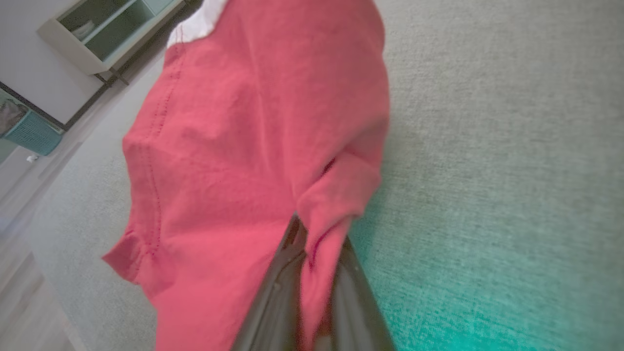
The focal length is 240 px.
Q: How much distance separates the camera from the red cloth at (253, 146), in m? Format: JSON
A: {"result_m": 0.107}
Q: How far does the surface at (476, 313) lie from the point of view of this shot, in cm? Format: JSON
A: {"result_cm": 7.9}
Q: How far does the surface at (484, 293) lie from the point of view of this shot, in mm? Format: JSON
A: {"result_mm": 81}
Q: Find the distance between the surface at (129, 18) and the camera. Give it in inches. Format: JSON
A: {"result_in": 65.8}
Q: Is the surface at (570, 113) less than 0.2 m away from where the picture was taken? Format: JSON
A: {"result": true}
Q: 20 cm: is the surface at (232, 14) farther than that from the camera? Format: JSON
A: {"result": false}
